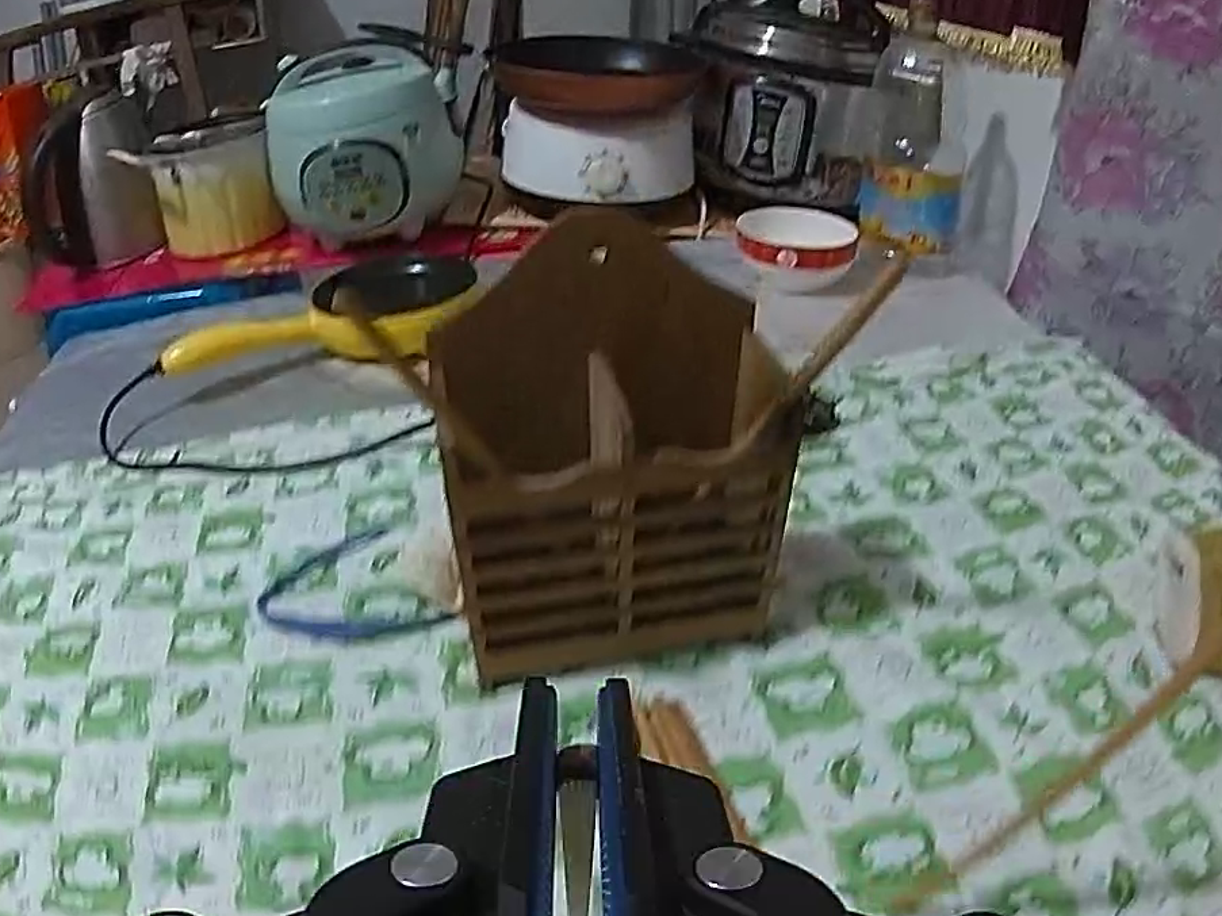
Which would you need a bigger bag to carry, the rice cooker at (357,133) or the red-and-white bowl at (793,248)?
Answer: The rice cooker
If you were aiming the camera, would you swing it right or left to put the yellow pan at (410,296) dead centre?
Answer: Left
Which would be harder to squeeze onto a nearly full shelf, the red-and-white bowl at (793,248) or the rice cooker?
Answer: The rice cooker
Does a leftward nudge carry the rice cooker toward the centre or away from the centre of the image?
Answer: Away from the centre
